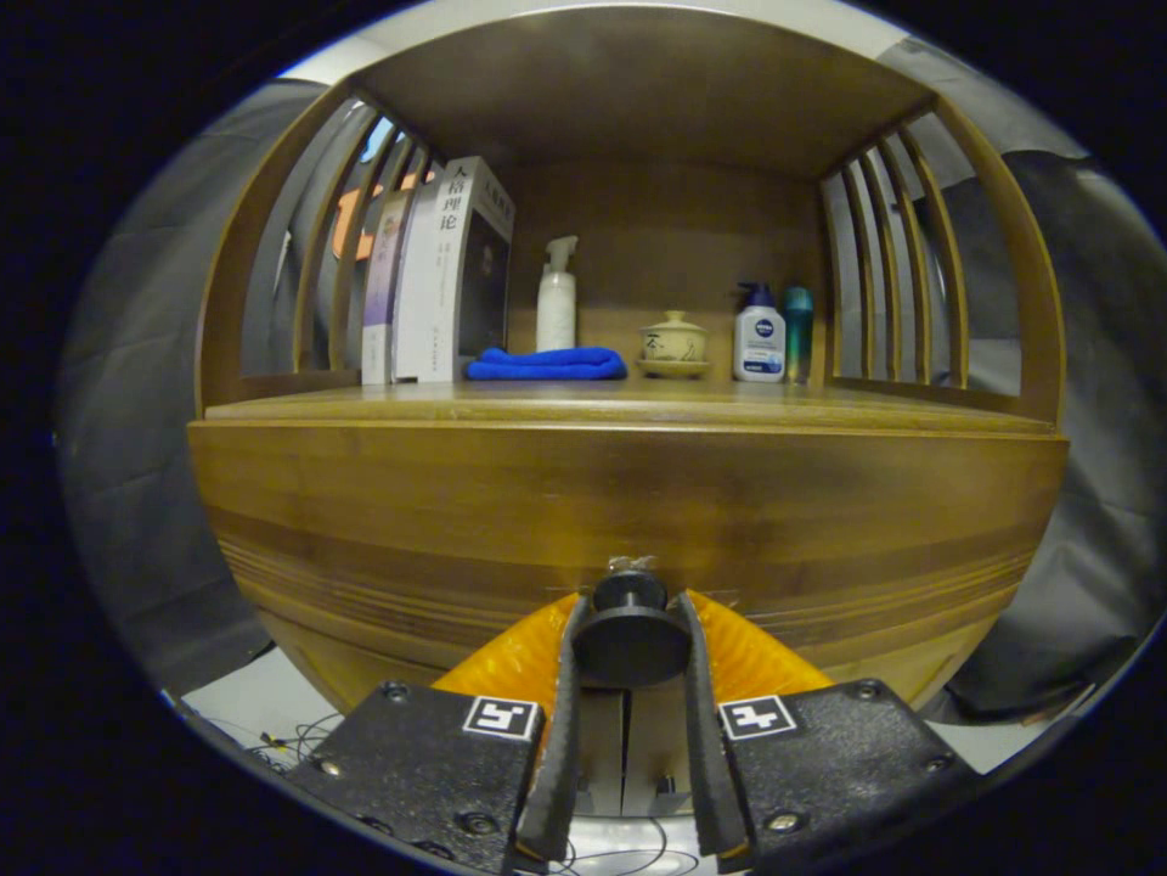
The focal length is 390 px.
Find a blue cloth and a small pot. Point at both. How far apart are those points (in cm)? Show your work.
Blue cloth: at (587, 363), depth ~ 33.5 cm
Small pot: at (674, 338), depth ~ 39.3 cm
Offset across the image ~ 9.2 cm
Depth offset = 39.3 - 33.5 = 5.8 cm
Distance = sqrt(offset across the image**2 + depth offset**2) = sqrt(9.2**2 + 5.8**2) = 10.9 cm
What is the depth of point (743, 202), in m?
0.42
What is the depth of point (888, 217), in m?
0.28
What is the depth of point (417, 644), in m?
0.15
